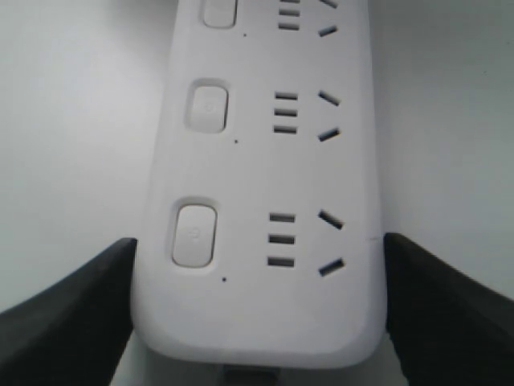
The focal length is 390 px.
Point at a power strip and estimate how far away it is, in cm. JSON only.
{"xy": [259, 263], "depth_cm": 10.4}
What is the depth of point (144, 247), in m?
0.107
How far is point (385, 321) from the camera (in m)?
0.105
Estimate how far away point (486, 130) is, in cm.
17.1
